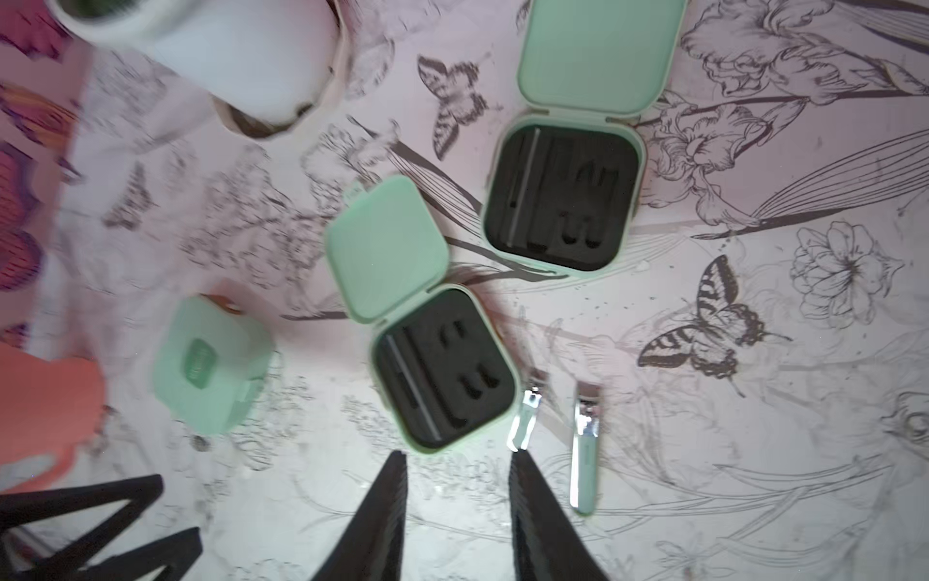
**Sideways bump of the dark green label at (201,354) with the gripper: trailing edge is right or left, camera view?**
right

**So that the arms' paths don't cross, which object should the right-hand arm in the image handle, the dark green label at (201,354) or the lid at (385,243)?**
the lid

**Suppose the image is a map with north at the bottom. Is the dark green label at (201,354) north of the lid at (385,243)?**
yes

